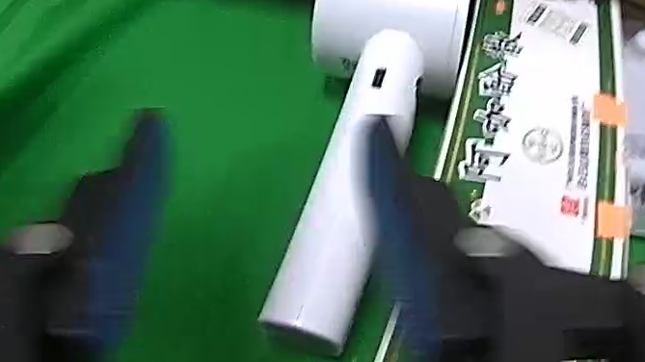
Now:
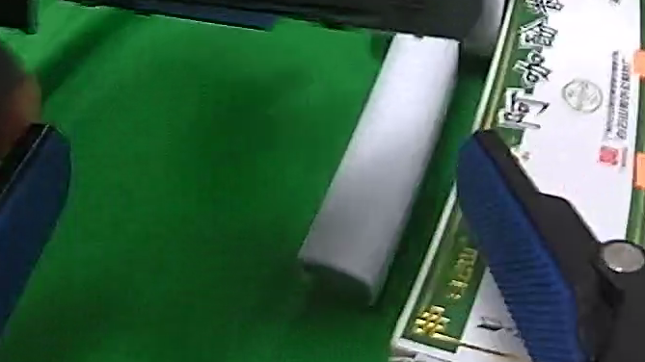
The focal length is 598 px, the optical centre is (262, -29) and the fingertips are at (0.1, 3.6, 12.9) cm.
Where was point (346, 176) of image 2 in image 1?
[304, 231]
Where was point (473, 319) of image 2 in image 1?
out of view
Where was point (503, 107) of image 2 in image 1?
[463, 158]
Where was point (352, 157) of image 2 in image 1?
[310, 211]
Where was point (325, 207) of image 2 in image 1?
[285, 266]
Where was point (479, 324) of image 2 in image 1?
out of view
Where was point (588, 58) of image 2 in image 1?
[548, 104]
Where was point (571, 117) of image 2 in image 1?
[532, 168]
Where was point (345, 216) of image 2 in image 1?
[303, 270]
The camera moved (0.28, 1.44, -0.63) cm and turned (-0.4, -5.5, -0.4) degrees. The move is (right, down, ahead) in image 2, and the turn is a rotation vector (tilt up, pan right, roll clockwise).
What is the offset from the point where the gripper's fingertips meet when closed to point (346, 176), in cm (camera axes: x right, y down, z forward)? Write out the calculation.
Same point in image 1: (304, 231)
Lens distortion: too large to triangulate
Depth ≈ 16.1 cm
Right of the camera ≈ 2.4 cm
Down from the camera ≈ 5.8 cm
From the fingertips = (right, down, depth) − fingertips = (2.4, 5.8, 16.1) − (0.1, 3.6, 12.9) = (2.3, 2.2, 3.2) cm
If I closed now, would that point be between the fingertips? no
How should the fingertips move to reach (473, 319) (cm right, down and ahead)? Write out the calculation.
Same point in image 1: out of view, so can't triangulate
Depth ≈ 11.4 cm
Right of the camera ≈ 4.9 cm
Down from the camera ≈ 8.0 cm
From the fingertips = (right, down, depth) − fingertips = (4.9, 8.0, 11.4) − (0.1, 3.6, 12.9) = (4.8, 4.4, -1.5) cm
If I closed now, would that point be between the fingertips? no
